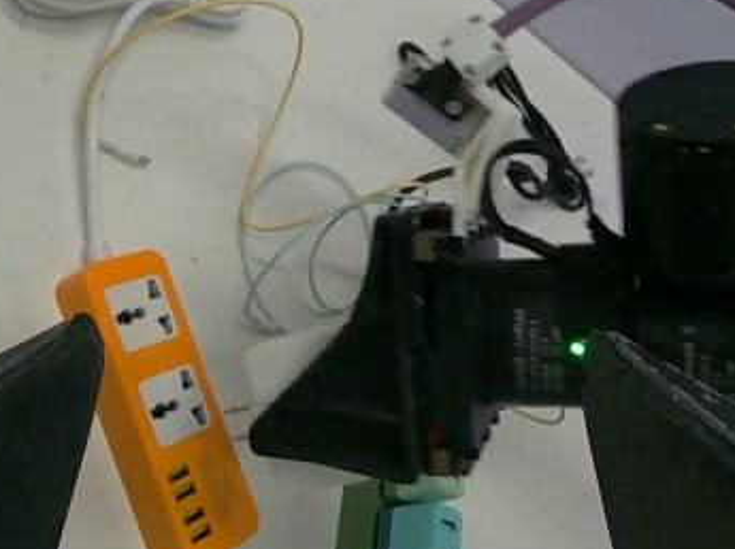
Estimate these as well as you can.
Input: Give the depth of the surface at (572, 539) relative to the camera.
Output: Approx. 68.3 cm
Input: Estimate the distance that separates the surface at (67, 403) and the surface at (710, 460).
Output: Approx. 9.6 cm
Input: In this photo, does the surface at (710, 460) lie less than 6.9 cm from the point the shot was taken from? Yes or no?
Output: No
